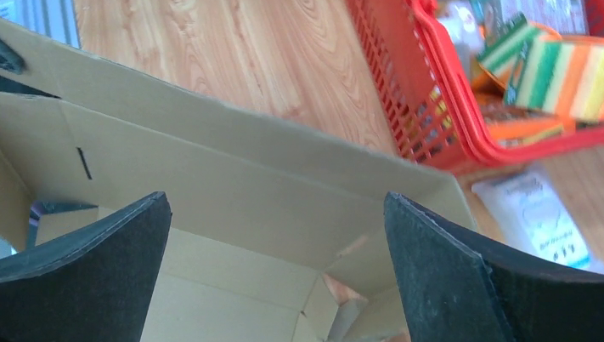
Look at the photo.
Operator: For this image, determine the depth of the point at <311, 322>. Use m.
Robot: 0.457 m, roughly.
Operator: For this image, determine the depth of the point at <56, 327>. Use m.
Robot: 0.068 m, roughly.
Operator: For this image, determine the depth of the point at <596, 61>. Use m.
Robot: 0.352 m, roughly.
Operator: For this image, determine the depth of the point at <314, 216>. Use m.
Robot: 0.334 m, roughly.
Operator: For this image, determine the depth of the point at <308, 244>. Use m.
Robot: 0.401 m, roughly.
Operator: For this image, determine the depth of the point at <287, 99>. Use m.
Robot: 0.537 m, roughly.
